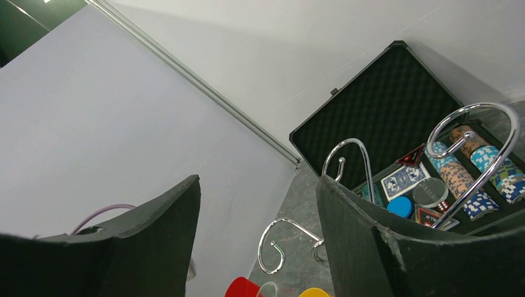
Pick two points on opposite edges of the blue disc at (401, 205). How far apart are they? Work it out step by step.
Real size ≈ 4.0 cm
Endpoints: (391, 201), (411, 210)
Apparent size = sqrt((411 - 391)^2 + (210 - 201)^2) = 22 px
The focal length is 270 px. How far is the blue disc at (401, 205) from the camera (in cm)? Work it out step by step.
Depth = focal length * real size / apparent size = 270 * 4.0 / 22 = 49.1 cm
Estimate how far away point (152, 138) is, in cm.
88.5
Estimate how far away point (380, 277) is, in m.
0.07
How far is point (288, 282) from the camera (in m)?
0.71
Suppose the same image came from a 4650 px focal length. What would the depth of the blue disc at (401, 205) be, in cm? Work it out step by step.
Depth = focal length * real size / apparent size = 4650 * 4.0 / 22 = 845.5 cm
